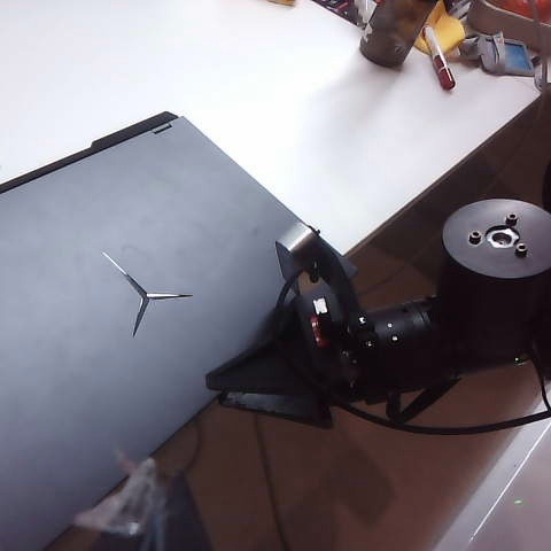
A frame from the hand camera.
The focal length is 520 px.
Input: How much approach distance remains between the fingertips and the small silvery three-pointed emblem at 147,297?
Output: 290 millimeters.
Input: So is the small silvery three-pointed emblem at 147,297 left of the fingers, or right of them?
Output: Left.
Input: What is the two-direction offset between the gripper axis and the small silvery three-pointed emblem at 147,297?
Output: Left by 45 millimeters and down by 136 millimeters.
